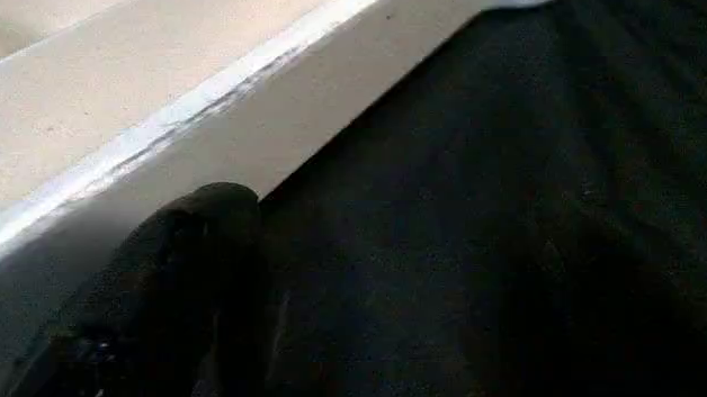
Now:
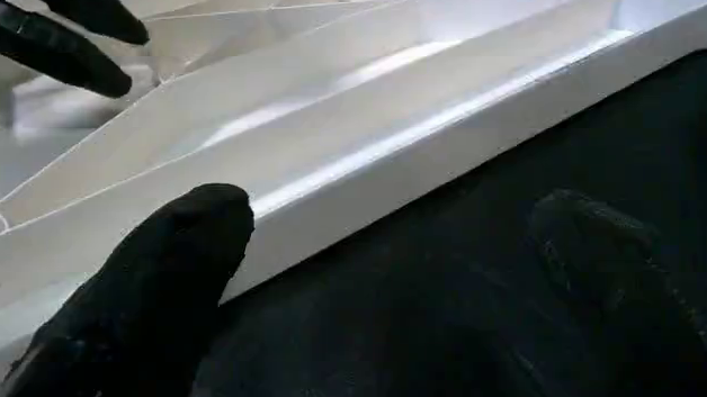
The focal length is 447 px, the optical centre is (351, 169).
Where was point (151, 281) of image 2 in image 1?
on the gripper
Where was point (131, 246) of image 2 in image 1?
on the gripper
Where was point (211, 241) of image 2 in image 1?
on the gripper
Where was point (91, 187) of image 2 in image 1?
out of view
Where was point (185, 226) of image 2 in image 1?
on the gripper
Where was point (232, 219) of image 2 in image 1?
on the gripper
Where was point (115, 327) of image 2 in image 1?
on the gripper
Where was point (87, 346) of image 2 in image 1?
on the gripper
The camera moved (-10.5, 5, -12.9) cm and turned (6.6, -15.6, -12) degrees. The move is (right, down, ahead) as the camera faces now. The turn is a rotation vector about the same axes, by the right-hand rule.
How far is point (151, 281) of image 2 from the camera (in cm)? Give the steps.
Same point in image 1: it moves with the camera, so can't triangulate
Depth: about 6.9 cm
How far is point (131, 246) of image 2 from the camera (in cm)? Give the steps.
Same point in image 1: it moves with the camera, so can't triangulate
Depth: about 7.3 cm
